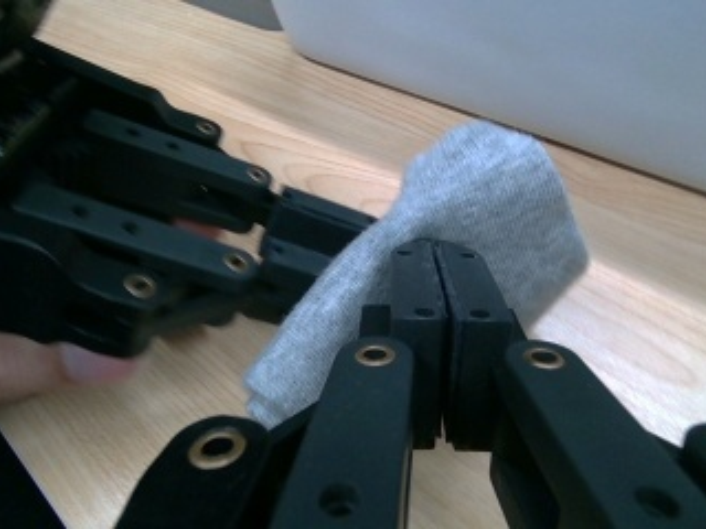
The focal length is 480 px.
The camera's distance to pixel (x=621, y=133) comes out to 16.1 centimetres.
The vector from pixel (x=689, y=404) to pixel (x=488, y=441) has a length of 8.2 centimetres.
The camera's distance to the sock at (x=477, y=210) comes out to 8.8 centimetres.
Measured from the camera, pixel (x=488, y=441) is 7.6 centimetres away.
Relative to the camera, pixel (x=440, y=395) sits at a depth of 7.7 centimetres.
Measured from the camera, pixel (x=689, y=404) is 12.1 centimetres away.
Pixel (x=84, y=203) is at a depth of 10.5 centimetres.
